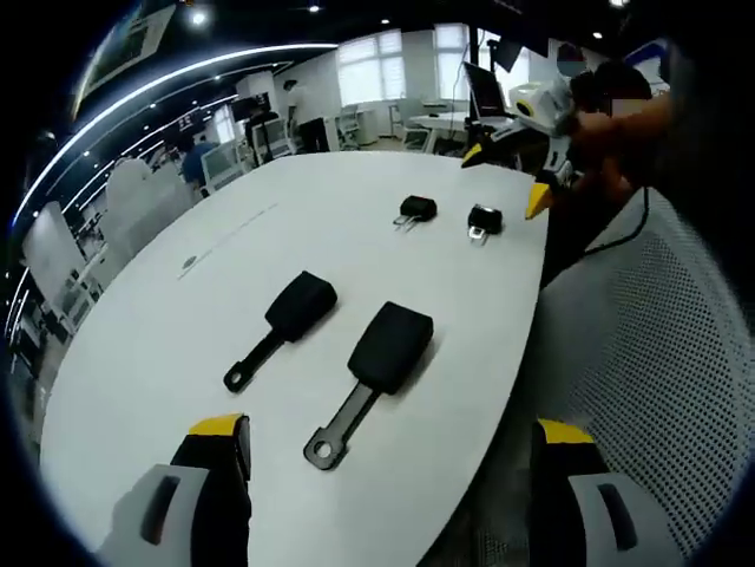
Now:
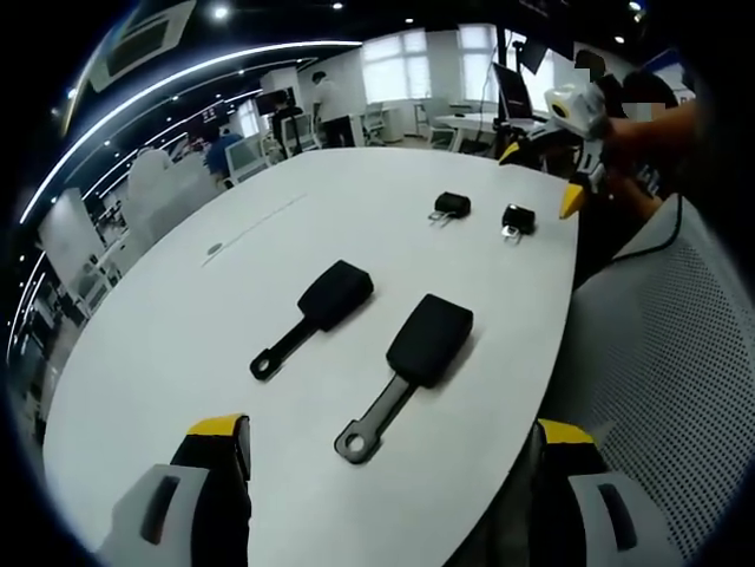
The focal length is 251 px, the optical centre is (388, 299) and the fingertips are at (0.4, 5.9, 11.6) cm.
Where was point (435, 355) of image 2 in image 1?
[397, 362]
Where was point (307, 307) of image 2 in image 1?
[274, 320]
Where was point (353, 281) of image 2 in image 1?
[316, 292]
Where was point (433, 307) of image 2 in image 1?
[393, 315]
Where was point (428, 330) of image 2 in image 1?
[389, 338]
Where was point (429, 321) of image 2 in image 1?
[389, 329]
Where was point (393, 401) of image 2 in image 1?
[357, 408]
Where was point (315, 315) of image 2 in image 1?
[282, 327]
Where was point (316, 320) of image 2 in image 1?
[283, 332]
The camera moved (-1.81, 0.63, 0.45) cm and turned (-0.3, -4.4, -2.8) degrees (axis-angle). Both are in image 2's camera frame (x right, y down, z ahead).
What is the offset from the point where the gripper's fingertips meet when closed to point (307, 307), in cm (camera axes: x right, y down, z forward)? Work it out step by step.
In image 1: (274, 320)
Lens distortion: too large to triangulate
Depth by eye ≈ 24.0 cm
Right of the camera ≈ -8.1 cm
Down from the camera ≈ 0.8 cm
From the fingertips = (right, down, depth) − fingertips = (-8.1, 0.8, 24.0) − (0.4, 5.9, 11.6) = (-8.5, -5.1, 12.4) cm
Between the fingers? no
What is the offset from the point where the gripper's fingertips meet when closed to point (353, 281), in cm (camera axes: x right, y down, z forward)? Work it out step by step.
In image 1: (316, 292)
Lens distortion: too large to triangulate
Depth by eye ≈ 24.5 cm
Right of the camera = (x − centre x) × depth ÷ focal length = (353 − 388) × 24.5 ÷ 251 = -3.4 cm
Down from the camera = (y − centre y) × depth ÷ focal length = (281 − 299) × 24.5 ÷ 251 = -1.8 cm
From the fingertips = (right, down, depth) − fingertips = (-3.4, -1.8, 24.5) − (0.4, 5.9, 11.6) = (-3.8, -7.7, 12.9) cm
Between the fingers? no
